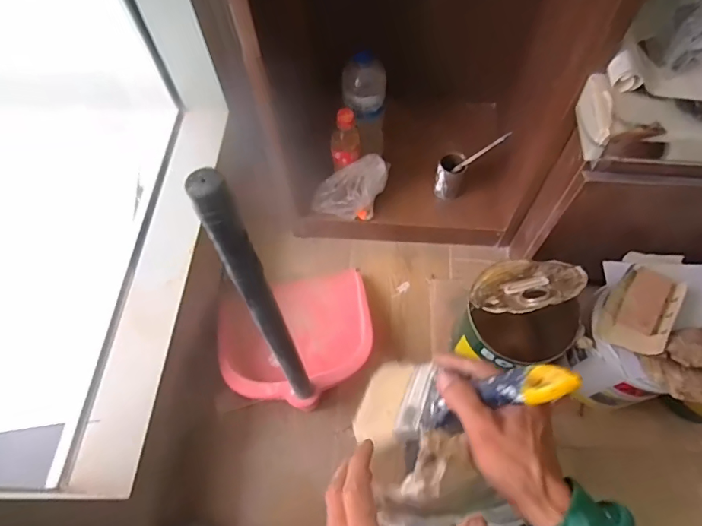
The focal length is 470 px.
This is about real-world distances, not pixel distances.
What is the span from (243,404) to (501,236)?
57.5cm

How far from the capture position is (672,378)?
2.034ft

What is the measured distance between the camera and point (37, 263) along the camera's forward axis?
50.61 inches

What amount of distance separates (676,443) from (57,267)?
4.859 ft

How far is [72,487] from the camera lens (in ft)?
2.11

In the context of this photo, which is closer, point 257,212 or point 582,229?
point 582,229

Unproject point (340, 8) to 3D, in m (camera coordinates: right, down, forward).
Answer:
(-0.017, -0.451, 0.840)

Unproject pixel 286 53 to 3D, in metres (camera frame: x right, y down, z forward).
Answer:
(-0.115, -0.377, 0.856)

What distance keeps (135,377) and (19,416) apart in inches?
23.83

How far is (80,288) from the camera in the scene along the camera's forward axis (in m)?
1.36

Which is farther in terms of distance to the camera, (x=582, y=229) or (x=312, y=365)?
(x=312, y=365)

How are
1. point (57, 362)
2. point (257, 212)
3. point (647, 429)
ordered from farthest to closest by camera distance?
point (57, 362) → point (257, 212) → point (647, 429)

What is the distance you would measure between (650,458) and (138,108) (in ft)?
5.10

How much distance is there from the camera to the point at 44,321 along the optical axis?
1.26m

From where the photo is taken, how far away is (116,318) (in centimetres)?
75.2

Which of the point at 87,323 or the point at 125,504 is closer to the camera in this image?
the point at 125,504

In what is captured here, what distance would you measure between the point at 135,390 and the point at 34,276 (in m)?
0.76

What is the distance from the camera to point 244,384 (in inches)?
30.62

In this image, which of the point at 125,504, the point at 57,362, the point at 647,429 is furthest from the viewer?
the point at 57,362

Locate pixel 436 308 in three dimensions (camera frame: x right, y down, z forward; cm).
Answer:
(16.5, 8.8, 89.9)

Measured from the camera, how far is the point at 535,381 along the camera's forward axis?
330 mm

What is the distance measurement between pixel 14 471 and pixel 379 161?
912 mm

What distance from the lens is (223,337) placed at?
833 millimetres
